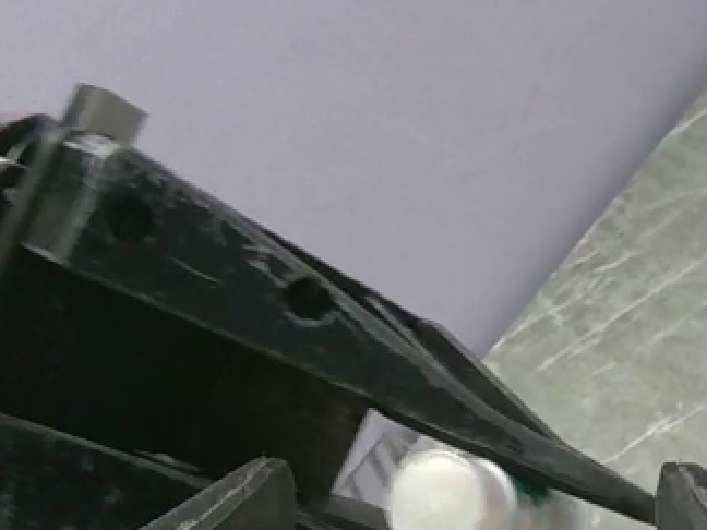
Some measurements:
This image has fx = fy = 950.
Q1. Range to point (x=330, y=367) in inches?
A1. Roughly 6.7 in from the viewpoint.

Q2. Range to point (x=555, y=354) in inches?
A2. Roughly 27.2 in from the viewpoint.

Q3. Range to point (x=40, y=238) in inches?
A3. Roughly 6.2 in from the viewpoint.

